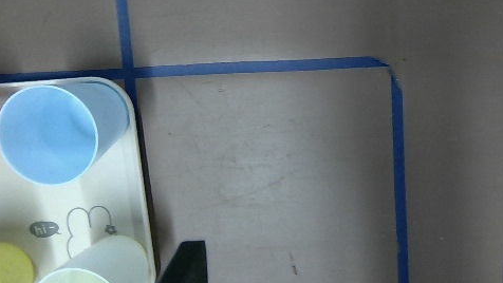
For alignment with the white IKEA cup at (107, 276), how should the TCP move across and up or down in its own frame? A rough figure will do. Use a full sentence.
Getting the TCP in line with the white IKEA cup at (107, 276) takes 184 mm left and 126 mm down.

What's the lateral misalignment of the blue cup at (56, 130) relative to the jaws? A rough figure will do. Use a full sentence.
Measured left/right from the fingertips, the blue cup at (56, 130) sits 246 mm left.

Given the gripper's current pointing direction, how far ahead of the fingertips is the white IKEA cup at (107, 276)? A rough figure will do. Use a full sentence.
Ignoring sideways offset, the white IKEA cup at (107, 276) is ahead of the fingertips along the tool axis by 211 mm.

